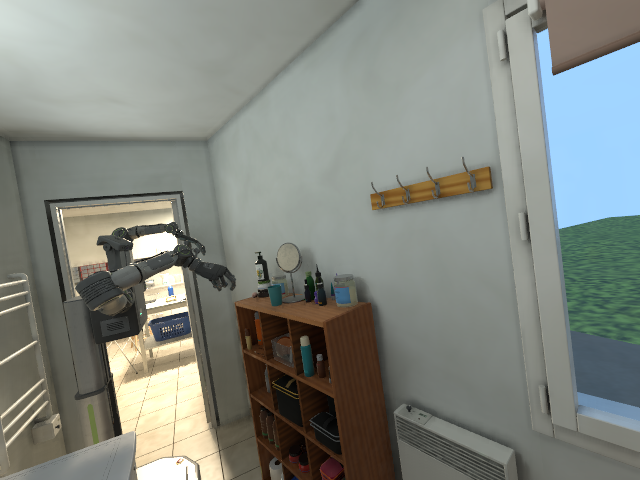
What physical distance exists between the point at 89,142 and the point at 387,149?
89.28 inches

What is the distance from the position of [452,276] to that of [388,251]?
0.281 meters

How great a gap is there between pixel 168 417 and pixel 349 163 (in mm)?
2943

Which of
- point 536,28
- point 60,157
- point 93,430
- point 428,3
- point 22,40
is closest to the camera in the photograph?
point 536,28

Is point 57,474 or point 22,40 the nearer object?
point 57,474

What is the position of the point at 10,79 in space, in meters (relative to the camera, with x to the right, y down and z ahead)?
(-1.455, -0.754, 1.360)

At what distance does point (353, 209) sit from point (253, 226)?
983mm

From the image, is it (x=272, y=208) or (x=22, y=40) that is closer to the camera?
(x=22, y=40)

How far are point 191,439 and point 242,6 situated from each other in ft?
9.683

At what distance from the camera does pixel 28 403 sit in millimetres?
1733

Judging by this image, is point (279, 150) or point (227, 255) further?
point (227, 255)

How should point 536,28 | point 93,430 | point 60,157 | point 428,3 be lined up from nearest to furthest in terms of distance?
point 536,28
point 428,3
point 93,430
point 60,157

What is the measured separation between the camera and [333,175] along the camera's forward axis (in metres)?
1.425

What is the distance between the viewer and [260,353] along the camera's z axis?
1672 mm

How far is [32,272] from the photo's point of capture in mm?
2009

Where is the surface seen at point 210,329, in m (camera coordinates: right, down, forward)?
(-0.943, 0.770, 2.490)

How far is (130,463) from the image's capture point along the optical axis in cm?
101.3

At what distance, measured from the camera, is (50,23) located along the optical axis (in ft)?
3.544

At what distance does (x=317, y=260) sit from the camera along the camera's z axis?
160.5cm

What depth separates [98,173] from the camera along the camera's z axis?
2.189m

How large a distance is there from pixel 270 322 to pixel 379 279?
672mm

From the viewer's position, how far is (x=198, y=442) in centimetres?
234.0

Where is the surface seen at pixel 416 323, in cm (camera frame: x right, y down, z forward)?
(39.4, 34.1, 118.2)
